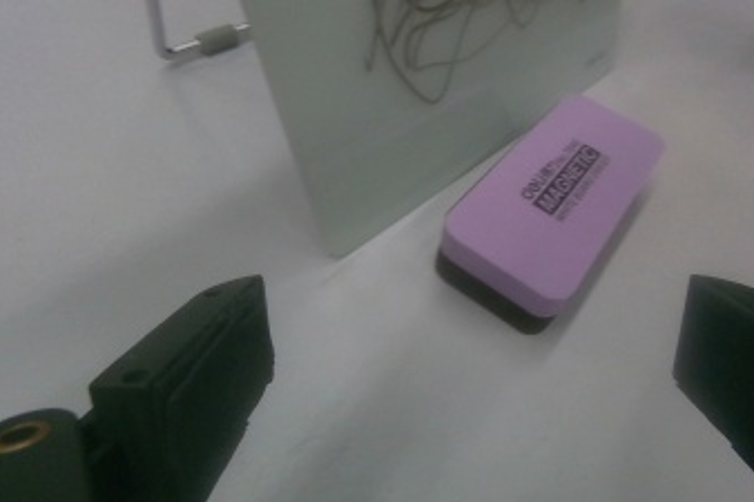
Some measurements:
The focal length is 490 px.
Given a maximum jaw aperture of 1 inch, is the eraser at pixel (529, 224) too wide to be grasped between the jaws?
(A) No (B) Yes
(B)
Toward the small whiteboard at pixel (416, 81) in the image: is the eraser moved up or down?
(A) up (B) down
(A)
